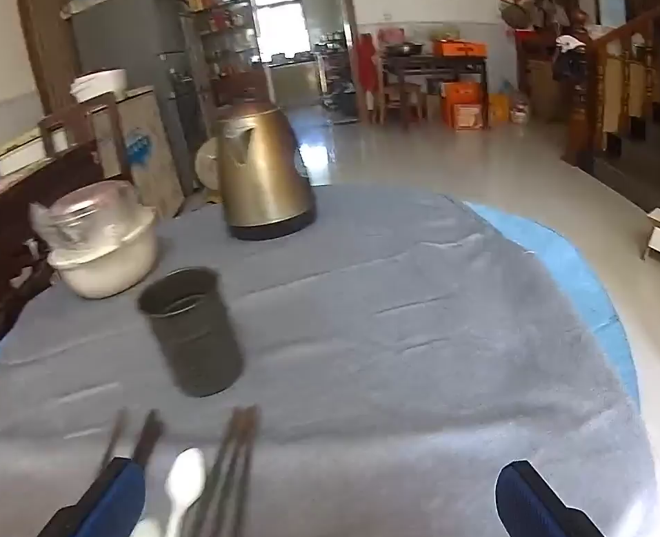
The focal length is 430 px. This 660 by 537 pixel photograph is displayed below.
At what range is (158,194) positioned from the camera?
97.16 inches

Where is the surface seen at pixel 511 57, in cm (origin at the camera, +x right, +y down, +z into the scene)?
(208.1, -252.9, 418.4)

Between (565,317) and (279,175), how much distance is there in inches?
17.57

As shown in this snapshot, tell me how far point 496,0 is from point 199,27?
3294 mm

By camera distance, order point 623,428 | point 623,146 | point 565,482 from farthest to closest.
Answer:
point 623,146, point 623,428, point 565,482

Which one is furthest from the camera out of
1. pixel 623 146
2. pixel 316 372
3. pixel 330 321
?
pixel 623 146

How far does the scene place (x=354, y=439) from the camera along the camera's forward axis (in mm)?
347

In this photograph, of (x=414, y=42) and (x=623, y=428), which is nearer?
(x=623, y=428)

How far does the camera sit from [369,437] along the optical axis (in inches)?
13.65

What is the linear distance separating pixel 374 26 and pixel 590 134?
8.544 feet

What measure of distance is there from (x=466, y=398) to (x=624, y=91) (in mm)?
3206

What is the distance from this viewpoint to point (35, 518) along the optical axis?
0.888ft

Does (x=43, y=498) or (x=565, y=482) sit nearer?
(x=565, y=482)

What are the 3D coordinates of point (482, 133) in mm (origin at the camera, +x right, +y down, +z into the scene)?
(1521, -1401, 3946)

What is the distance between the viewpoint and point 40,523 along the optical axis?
0.265 metres

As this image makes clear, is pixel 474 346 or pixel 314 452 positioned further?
pixel 474 346

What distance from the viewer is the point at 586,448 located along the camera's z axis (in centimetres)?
27.9

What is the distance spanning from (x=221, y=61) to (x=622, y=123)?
12.739 ft

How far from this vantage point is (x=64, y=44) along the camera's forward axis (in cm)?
231.6

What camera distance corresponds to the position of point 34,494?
29.8 cm

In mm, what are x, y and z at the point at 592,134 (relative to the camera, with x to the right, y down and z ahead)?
(1872, -1040, 2539)

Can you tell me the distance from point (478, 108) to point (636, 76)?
1.726 meters

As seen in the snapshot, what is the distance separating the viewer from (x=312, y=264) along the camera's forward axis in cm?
62.8
